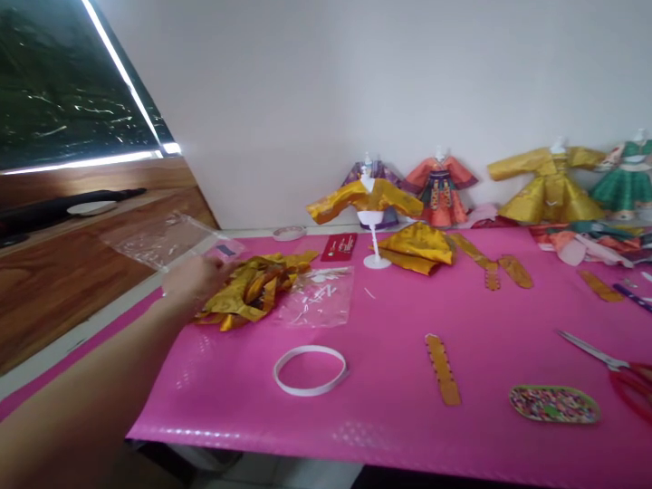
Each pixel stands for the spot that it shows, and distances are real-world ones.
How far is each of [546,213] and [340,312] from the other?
590mm

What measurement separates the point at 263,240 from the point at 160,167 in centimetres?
42.9

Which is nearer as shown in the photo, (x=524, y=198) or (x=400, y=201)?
(x=400, y=201)

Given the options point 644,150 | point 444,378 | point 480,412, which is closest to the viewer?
point 480,412

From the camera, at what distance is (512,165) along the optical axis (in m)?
0.579

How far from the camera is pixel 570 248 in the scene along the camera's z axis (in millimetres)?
493

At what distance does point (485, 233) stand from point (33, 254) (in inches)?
34.27

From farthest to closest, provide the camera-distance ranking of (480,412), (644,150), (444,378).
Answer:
(644,150), (444,378), (480,412)

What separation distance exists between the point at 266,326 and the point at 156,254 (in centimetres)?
33.6

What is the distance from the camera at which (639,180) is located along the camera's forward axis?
1.688 feet

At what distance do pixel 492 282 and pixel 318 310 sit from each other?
1.008 ft

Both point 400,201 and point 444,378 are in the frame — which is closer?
point 444,378

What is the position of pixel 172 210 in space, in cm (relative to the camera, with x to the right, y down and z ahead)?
(-39.3, -12.0, 76.6)

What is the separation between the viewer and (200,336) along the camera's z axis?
1.558 ft

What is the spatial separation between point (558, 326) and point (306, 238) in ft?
1.919

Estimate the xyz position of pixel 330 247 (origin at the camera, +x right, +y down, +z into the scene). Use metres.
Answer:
(0.014, 0.008, 0.697)

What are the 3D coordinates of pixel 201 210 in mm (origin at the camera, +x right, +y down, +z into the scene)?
(-361, -134, 859)

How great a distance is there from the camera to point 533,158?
1.775 feet

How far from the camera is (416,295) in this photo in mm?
479

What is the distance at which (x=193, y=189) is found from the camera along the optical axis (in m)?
0.839

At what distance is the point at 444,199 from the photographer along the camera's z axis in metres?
0.642

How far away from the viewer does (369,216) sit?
52.3 centimetres
